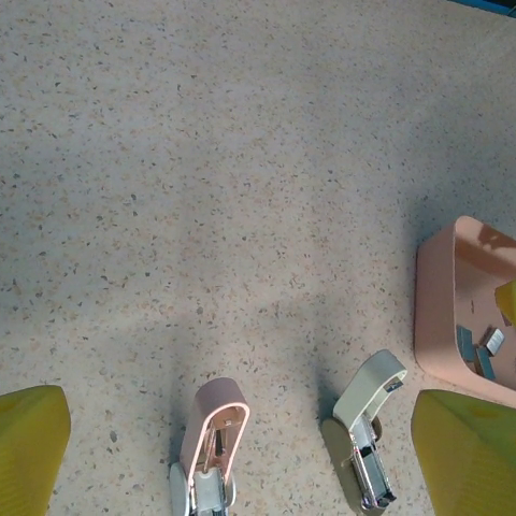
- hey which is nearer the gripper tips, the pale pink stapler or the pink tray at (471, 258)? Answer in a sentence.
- The pale pink stapler sits closer.
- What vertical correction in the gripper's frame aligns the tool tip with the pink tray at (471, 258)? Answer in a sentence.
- Shift 9.7 cm down.
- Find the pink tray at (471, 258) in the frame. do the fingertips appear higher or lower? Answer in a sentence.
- The fingertips are lower in the frame.
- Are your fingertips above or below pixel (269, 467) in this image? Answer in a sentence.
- In the image, the fingertips are above pixel (269, 467).
